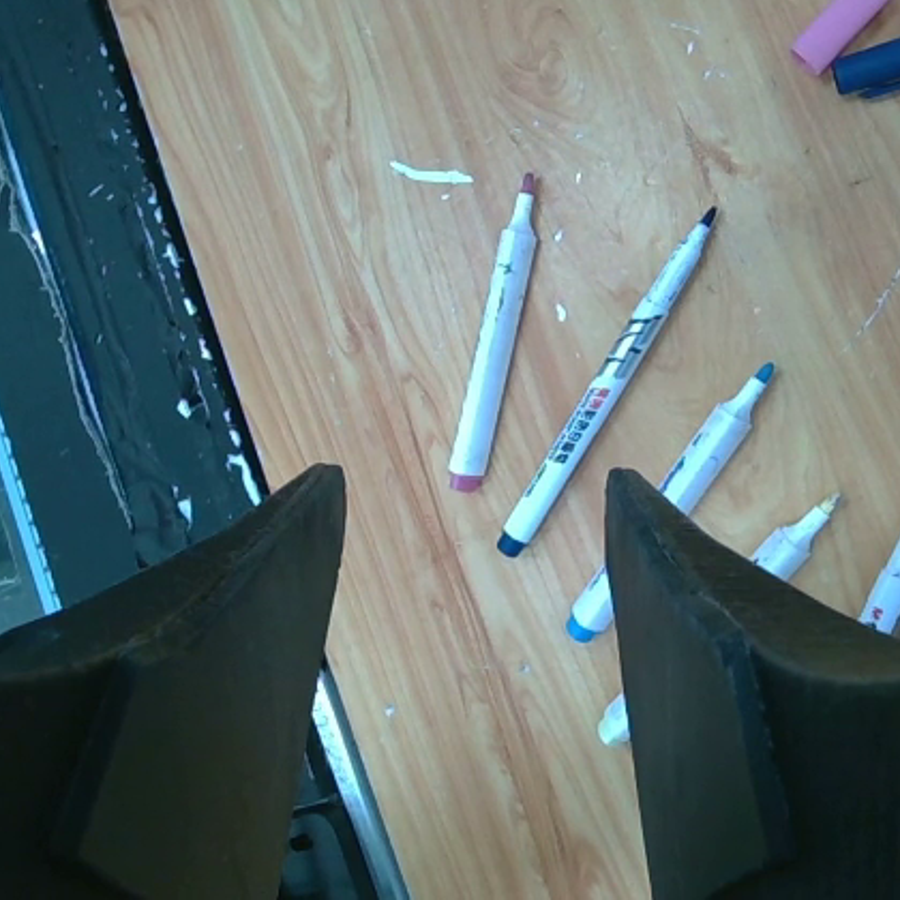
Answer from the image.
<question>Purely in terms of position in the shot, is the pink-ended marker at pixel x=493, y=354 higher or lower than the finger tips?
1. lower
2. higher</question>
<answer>2. higher</answer>
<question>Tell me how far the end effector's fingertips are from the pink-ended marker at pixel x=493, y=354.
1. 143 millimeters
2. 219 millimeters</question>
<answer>1. 143 millimeters</answer>
